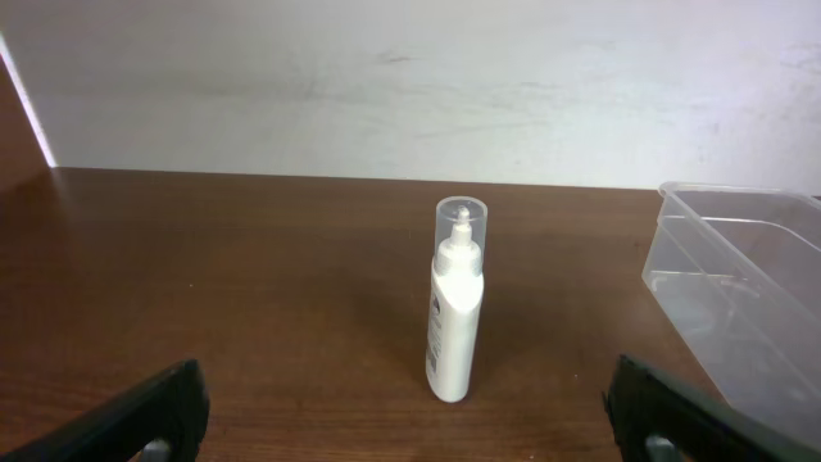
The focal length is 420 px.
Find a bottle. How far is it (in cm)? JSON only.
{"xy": [457, 280], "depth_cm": 24.5}
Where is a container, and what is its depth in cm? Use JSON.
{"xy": [731, 276], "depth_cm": 29.0}
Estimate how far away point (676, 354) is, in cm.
33.4
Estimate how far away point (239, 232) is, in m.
0.477
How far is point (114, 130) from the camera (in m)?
0.597
